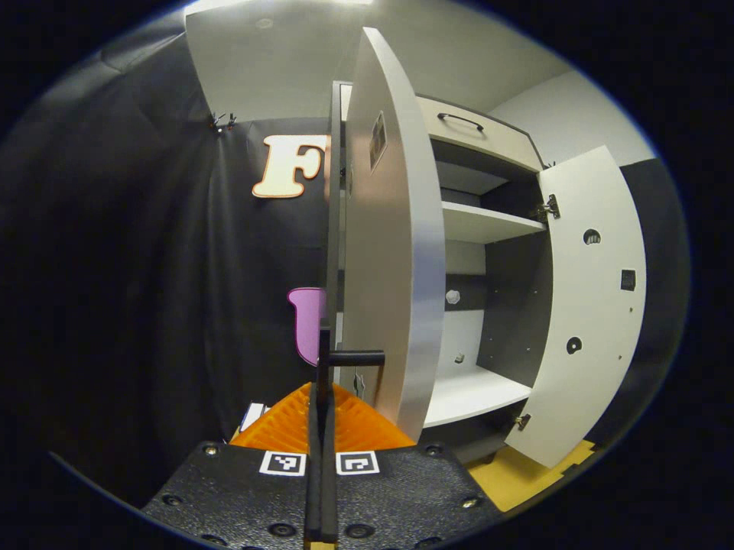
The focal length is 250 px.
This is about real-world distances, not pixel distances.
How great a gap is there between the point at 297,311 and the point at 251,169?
1.925ft

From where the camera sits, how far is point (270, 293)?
72.3cm

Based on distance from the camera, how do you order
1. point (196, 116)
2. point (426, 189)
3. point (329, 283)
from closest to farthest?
point (426, 189)
point (329, 283)
point (196, 116)

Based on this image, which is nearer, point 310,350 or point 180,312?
point 180,312

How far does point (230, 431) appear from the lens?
0.642 m

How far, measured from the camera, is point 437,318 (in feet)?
0.351

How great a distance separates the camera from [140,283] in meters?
0.346

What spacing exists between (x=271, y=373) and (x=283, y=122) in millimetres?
1078

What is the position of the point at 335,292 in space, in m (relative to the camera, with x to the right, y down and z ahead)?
(-0.040, 0.026, 0.310)

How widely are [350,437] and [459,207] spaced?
1.318 feet

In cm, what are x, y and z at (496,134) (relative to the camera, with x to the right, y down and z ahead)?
(32.2, -36.1, 42.1)

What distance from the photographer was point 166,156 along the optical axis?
365mm

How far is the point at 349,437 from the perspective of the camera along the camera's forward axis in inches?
3.25

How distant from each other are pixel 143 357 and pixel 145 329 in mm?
73

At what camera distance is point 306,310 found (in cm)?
70.7

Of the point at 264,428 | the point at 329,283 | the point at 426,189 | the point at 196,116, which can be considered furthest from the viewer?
the point at 196,116

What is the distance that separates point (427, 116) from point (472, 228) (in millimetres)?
294

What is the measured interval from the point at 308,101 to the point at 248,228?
753mm

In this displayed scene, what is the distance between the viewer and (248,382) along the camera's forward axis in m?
0.688

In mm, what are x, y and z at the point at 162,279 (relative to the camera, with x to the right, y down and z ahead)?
(-494, 10, 444)

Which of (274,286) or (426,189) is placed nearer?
(426,189)

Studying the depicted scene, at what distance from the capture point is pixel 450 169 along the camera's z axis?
1.741 ft
